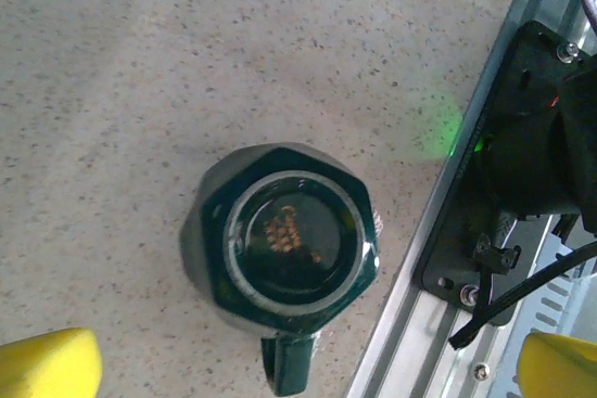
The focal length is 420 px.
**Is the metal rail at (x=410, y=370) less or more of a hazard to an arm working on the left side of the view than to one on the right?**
Less.

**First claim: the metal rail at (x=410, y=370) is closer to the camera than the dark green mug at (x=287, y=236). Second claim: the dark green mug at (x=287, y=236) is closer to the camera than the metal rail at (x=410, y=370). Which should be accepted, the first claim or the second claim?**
The second claim.

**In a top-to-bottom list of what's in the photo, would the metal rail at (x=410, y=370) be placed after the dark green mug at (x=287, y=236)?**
Yes.

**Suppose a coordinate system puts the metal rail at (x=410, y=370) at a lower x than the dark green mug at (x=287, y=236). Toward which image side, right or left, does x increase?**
Left.

